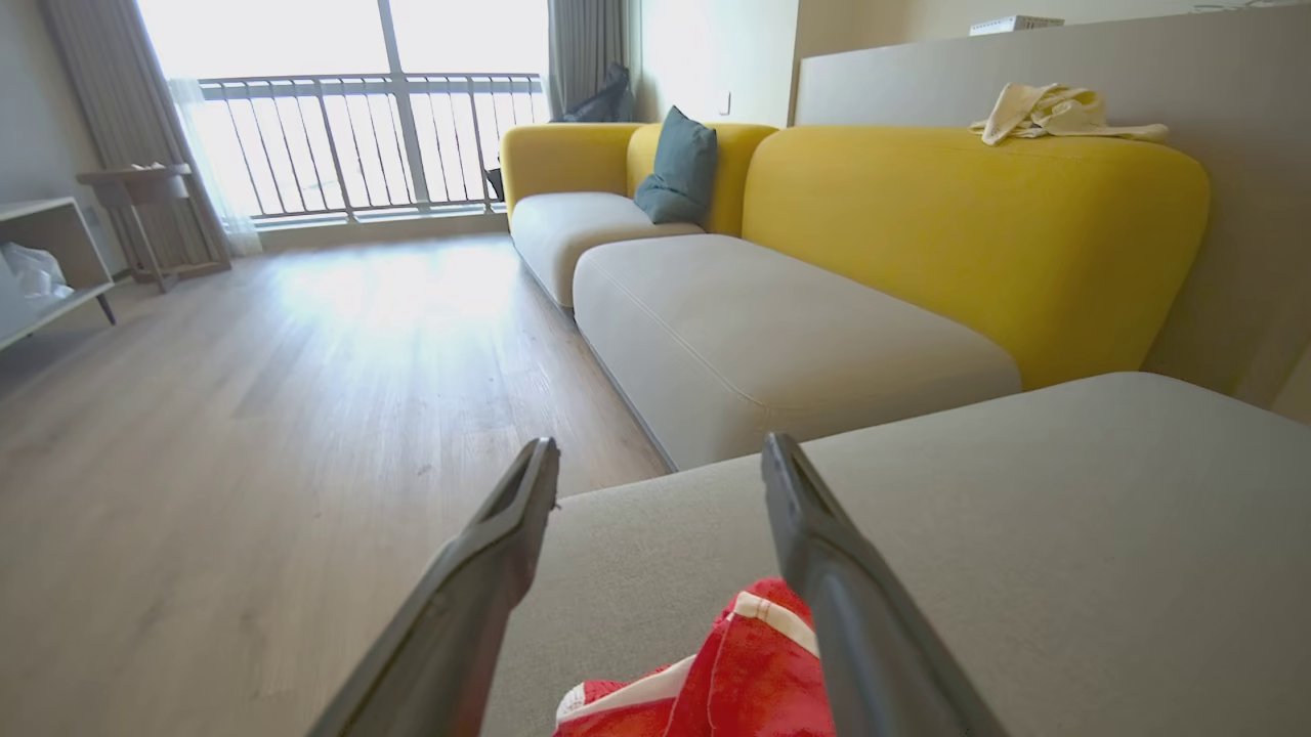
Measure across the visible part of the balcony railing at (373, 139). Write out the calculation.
Physical size ≈ 82.2 cm
Edge pixels: (372, 74), (376, 215)
Size in pixels = √((376 - 372)² + (215 - 74)²) = 141 px
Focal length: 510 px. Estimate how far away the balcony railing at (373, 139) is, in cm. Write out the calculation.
Distance from the camera = focal length · physical size / size in pixels = 510 · 82.2 / 141 = 297.3 cm
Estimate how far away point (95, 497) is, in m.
1.06
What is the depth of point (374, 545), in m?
0.94
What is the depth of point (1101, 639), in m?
0.34
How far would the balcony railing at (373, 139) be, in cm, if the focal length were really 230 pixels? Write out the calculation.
Distance from the camera = focal length · physical size / size in pixels = 230 · 82.2 / 141 = 134.1 cm
